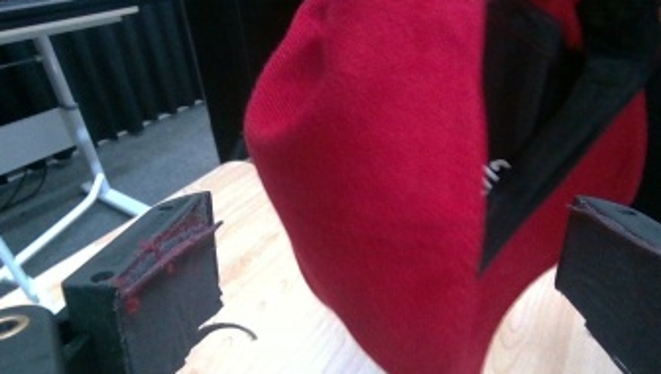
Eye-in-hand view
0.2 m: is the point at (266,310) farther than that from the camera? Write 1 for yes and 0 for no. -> 1
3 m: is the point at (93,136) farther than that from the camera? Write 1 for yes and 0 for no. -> 0
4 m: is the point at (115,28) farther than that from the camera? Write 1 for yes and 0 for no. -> 0
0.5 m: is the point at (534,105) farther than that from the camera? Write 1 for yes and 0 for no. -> 0
